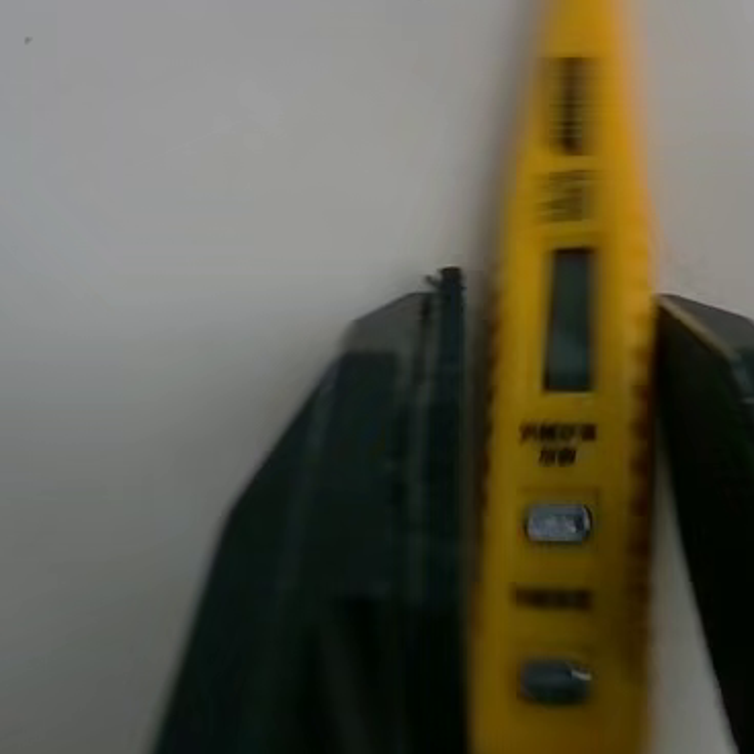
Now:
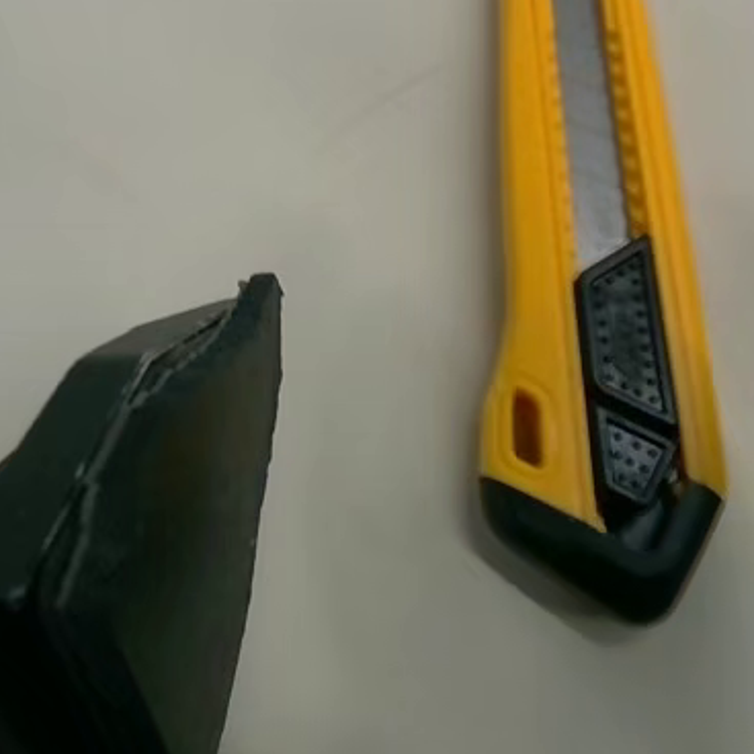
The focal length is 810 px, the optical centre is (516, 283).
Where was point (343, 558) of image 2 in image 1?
out of view
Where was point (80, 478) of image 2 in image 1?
on the gripper
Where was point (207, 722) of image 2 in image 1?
on the gripper
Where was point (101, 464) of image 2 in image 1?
on the gripper
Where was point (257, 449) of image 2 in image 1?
on the gripper
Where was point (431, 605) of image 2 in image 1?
out of view
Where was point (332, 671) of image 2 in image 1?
out of view
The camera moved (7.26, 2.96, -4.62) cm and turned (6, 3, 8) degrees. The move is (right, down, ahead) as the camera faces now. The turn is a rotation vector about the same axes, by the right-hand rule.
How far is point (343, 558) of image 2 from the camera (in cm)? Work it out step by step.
Same point in image 1: out of view, so can't triangulate
Estimated depth: about 10.3 cm
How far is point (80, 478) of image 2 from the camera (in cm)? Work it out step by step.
Same point in image 1: it moves with the camera, so can't triangulate
Estimated depth: about 5.8 cm
